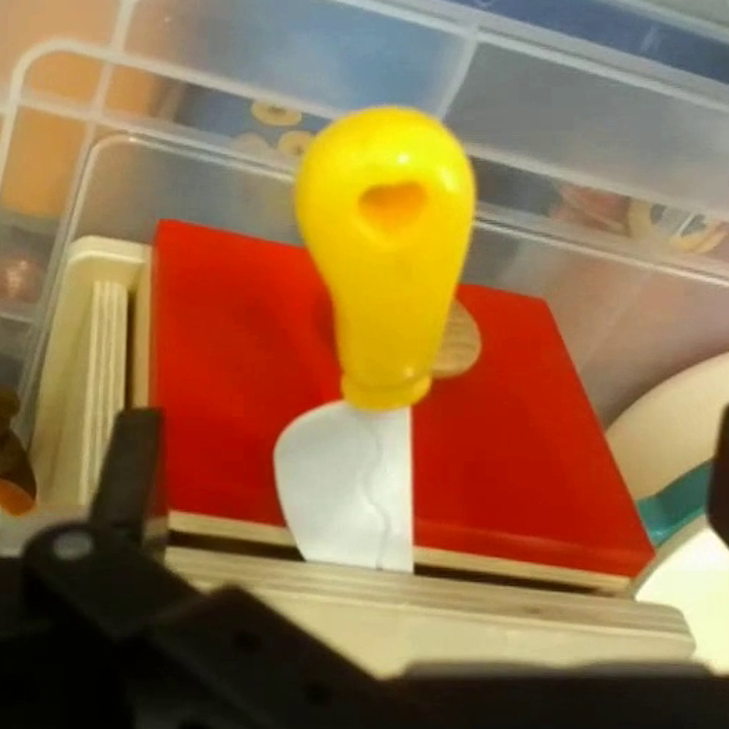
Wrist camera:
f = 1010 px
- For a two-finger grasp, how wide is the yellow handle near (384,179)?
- 2.3 cm.
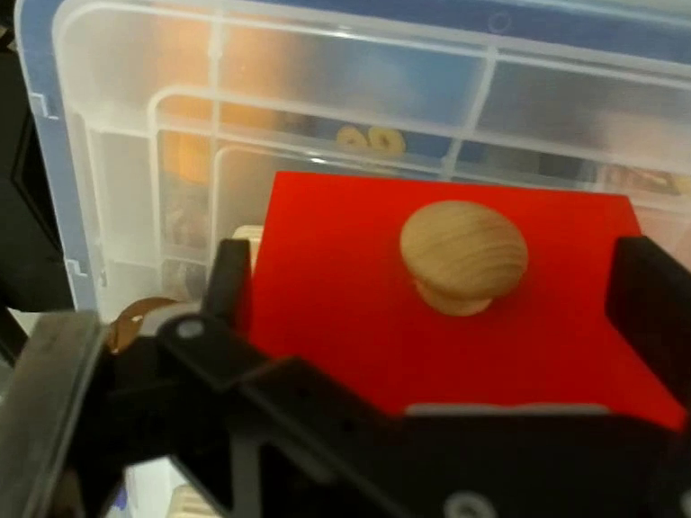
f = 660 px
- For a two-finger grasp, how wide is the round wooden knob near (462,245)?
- 3.1 cm.
